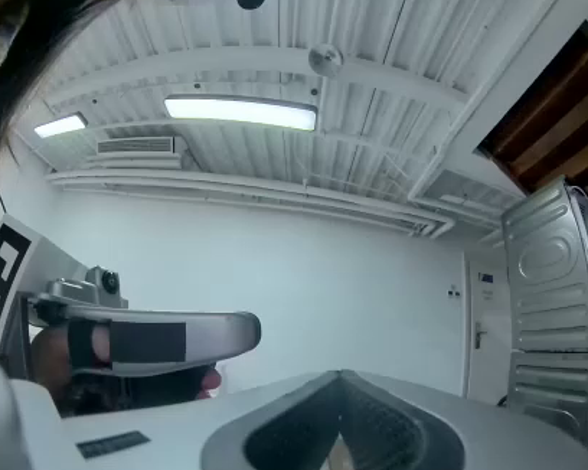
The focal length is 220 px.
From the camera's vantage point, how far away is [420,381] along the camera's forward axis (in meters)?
1.77

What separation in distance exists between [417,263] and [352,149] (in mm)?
1523

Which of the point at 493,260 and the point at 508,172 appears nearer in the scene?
the point at 508,172

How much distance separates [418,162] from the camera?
1.87 m

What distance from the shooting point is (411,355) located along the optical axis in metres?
1.90

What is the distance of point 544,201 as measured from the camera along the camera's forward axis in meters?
0.65

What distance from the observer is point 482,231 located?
7.952ft

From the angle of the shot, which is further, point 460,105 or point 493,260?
point 493,260

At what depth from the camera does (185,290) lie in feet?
7.66

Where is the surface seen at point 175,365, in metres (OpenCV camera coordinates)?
(-0.067, 0.066, 0.102)

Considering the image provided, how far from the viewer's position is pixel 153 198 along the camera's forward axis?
2839mm

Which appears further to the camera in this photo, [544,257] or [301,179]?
[301,179]

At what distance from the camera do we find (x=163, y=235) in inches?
102.99

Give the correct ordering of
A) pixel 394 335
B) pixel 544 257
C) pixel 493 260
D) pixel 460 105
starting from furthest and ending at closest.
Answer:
pixel 493 260 → pixel 394 335 → pixel 460 105 → pixel 544 257

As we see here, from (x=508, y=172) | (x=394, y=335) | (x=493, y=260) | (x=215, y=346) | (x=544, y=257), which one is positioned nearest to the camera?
(x=215, y=346)

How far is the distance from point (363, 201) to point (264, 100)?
1.32 m

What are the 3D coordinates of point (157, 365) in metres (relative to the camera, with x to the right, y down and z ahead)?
(-0.076, 0.065, 0.099)

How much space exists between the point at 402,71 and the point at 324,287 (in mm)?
2053

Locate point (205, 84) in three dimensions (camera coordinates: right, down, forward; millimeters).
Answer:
(-776, -1243, 1666)

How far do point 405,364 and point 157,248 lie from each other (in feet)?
10.34

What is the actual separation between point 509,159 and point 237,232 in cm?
282.0

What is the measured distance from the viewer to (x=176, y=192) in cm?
274.3

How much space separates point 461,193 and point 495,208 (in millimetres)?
467
